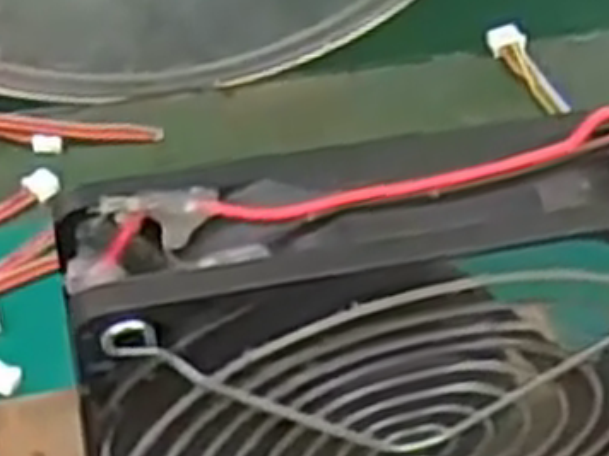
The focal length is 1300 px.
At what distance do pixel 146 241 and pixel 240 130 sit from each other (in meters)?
0.177

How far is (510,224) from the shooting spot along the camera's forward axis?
0.688ft

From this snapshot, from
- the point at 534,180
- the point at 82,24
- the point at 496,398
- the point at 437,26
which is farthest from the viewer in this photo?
the point at 437,26

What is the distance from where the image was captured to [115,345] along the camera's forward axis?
196 mm

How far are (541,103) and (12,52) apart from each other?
0.155 meters

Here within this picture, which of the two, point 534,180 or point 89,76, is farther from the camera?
point 89,76

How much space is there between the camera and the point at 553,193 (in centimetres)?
21.7

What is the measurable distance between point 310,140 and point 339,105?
0.055 feet

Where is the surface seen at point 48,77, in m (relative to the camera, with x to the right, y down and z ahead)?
(-0.074, -0.043, 0.374)

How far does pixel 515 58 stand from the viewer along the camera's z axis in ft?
1.317

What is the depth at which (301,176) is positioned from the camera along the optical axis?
0.374 meters

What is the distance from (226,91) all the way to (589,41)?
0.114 metres

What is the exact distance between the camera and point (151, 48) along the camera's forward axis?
38.0cm

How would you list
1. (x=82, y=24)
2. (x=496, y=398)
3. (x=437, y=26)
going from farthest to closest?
(x=437, y=26) > (x=82, y=24) > (x=496, y=398)

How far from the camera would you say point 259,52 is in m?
0.386

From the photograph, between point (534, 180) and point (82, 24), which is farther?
point (82, 24)

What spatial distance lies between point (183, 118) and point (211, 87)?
0.047 feet

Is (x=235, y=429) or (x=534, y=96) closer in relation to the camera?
(x=235, y=429)

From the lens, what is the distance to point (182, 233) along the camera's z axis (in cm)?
21.2

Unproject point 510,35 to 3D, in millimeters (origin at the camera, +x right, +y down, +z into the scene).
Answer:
(64, -60, 407)

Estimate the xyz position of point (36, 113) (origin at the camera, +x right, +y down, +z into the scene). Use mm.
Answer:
(-79, -34, 381)

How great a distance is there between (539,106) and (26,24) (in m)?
0.151

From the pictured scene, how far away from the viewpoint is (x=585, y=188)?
0.729ft
